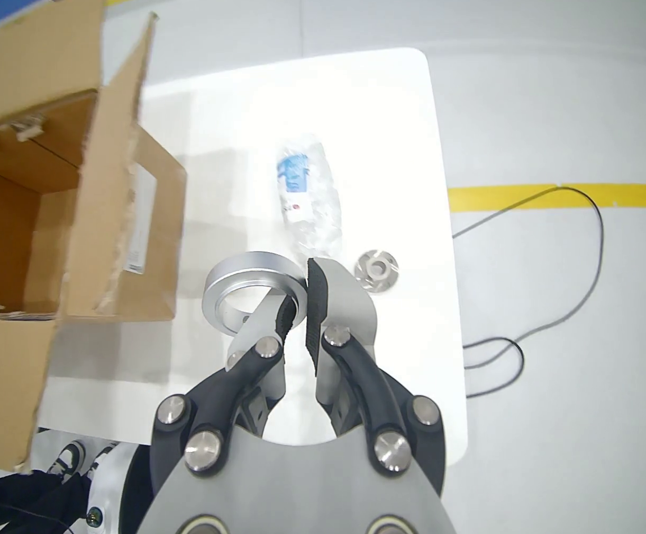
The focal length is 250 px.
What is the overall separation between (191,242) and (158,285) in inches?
3.11

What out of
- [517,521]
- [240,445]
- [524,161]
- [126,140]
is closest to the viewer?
[240,445]

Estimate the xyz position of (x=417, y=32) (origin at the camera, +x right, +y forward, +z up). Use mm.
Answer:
(442, 1151, 1087)

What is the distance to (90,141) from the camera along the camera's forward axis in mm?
226

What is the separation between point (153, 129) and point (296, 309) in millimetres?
488

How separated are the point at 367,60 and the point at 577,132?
3.481 ft

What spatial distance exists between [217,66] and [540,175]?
149.1cm

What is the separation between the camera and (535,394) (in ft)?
2.543

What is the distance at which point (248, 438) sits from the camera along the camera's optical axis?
0.199 ft

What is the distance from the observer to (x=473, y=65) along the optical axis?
1.062 m

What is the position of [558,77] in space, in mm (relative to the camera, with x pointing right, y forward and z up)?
(984, 1010, 784)

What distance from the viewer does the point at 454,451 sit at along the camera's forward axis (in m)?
0.295

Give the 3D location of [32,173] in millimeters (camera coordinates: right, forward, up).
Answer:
(-448, 348, 143)

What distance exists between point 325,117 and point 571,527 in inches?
50.27

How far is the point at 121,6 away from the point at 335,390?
2.461 meters

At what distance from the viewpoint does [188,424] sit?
0.065m

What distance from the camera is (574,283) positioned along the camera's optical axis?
0.836 meters

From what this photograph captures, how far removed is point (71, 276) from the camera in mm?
201

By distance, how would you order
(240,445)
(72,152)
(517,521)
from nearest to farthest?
(240,445) → (72,152) → (517,521)

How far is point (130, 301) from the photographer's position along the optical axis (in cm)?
28.4

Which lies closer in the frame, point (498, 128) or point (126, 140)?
point (126, 140)

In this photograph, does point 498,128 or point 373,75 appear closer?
point 373,75
